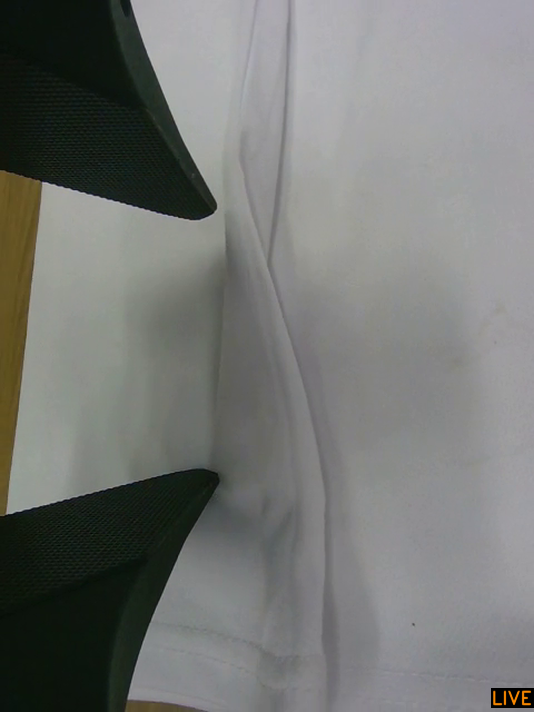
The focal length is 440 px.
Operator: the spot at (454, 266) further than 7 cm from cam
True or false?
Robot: true
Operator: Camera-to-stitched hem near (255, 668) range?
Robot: 13.2 cm
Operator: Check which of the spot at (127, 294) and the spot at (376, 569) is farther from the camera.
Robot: the spot at (127, 294)
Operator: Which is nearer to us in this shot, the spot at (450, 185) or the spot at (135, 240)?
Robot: the spot at (450, 185)
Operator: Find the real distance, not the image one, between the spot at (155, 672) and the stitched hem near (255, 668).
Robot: 3.6 cm
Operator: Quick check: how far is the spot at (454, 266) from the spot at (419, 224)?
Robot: 1.9 cm
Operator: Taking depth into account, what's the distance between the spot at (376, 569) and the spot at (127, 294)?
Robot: 13.8 cm
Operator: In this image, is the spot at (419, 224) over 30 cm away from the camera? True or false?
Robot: false
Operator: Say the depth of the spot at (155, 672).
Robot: 14.3 cm
